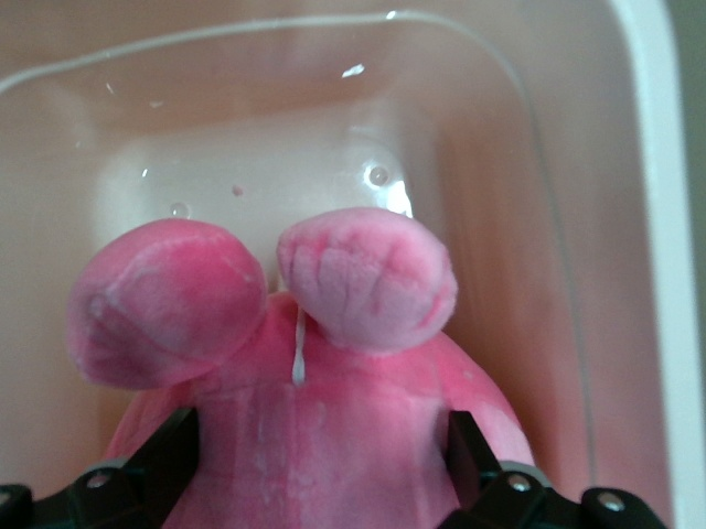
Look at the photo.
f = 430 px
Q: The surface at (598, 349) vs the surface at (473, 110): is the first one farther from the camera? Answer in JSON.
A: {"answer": false}
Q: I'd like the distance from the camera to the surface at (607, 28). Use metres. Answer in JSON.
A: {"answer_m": 0.108}
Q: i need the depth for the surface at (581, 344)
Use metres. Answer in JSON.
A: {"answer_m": 0.151}
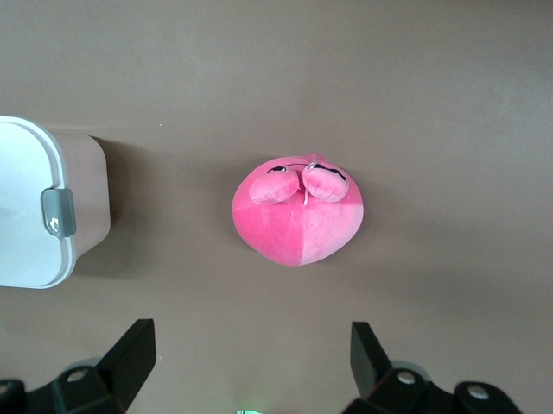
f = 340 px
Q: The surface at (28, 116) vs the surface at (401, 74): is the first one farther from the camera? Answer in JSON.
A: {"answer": true}
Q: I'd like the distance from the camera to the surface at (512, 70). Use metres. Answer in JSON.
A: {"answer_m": 0.472}
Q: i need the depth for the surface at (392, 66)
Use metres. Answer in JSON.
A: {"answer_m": 0.488}
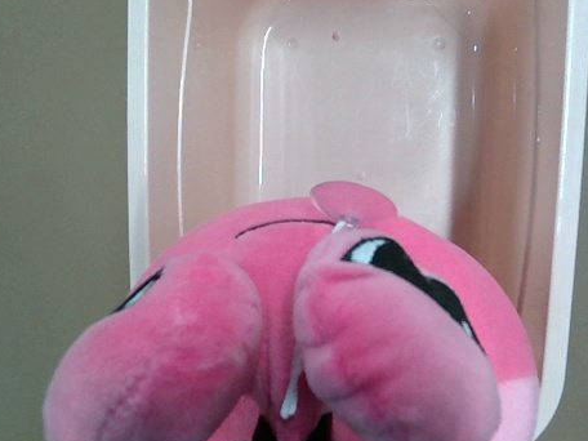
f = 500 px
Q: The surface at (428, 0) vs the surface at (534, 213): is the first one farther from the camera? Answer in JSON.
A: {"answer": true}
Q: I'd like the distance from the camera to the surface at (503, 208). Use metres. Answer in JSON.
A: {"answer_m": 0.340}
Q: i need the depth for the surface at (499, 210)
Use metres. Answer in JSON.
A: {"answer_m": 0.348}
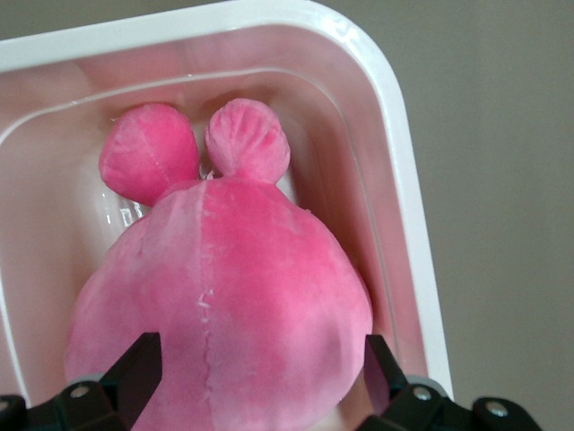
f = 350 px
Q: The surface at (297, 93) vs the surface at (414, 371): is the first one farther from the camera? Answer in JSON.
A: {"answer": true}
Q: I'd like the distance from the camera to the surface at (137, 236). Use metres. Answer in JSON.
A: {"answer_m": 0.182}
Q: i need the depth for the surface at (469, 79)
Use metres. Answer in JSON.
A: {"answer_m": 0.300}
